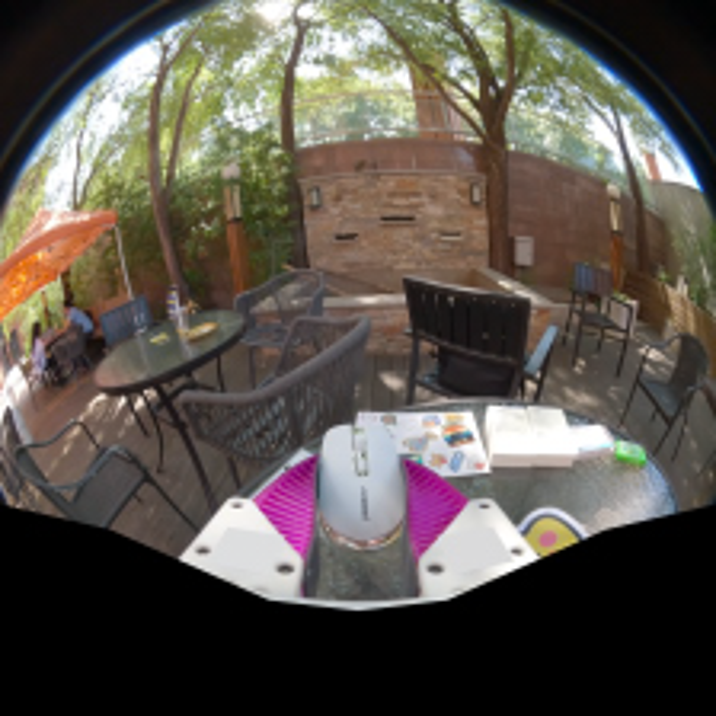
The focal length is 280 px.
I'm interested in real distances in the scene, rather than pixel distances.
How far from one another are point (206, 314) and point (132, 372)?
0.602m

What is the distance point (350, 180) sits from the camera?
3.302 metres

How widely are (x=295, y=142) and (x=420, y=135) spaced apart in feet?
6.052

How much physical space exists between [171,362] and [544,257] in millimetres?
4961

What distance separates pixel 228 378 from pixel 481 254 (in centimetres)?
361.5

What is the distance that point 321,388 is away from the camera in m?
0.675

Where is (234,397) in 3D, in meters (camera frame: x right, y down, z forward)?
(-0.292, 0.096, 0.611)

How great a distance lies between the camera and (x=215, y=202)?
2.970m

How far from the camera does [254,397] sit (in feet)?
1.975

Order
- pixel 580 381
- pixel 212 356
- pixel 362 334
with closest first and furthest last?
pixel 362 334, pixel 212 356, pixel 580 381

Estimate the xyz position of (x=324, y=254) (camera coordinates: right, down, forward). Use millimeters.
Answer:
(-487, -1471, 3797)

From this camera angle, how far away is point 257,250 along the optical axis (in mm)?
3250

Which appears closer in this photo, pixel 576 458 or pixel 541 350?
pixel 576 458

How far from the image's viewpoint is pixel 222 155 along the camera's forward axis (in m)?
2.593

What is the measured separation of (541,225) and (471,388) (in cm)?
416.2

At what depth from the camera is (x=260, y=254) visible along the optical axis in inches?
129.22

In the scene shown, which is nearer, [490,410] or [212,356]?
[490,410]

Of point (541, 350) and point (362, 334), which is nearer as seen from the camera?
point (362, 334)

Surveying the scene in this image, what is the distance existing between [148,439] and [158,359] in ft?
3.661

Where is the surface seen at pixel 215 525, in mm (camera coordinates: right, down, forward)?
(-50, 59, 75)

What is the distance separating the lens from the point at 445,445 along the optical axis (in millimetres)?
412

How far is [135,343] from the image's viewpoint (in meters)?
1.020

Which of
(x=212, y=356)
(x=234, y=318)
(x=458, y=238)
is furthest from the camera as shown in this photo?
(x=458, y=238)
